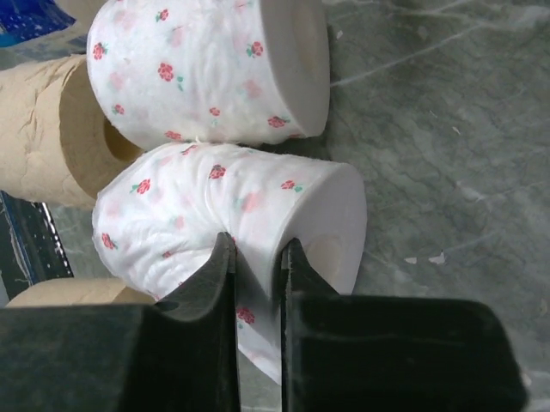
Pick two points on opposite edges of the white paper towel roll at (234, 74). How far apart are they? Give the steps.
Actual span ≈ 14.4 cm
Edges: (89, 74), (328, 74)
Apparent span = 328 − 89 = 239 px
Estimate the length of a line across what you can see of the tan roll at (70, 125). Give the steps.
Actual span ≈ 10.2 cm
Edges: (70, 57), (70, 205)
Apparent span = 205 − 57 = 148 px
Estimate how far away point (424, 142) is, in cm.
21.1
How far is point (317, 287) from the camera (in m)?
0.089
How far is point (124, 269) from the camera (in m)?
0.177
